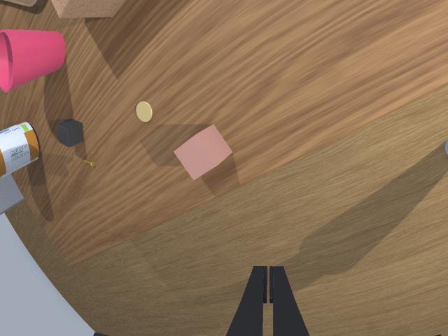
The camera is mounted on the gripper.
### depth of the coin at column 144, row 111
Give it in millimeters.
268

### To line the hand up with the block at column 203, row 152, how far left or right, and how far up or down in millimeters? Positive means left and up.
55, 7

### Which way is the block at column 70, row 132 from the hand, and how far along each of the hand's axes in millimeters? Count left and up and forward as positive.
253, 8, 189

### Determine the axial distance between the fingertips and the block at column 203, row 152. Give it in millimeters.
121

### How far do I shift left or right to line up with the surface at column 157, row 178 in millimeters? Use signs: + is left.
127

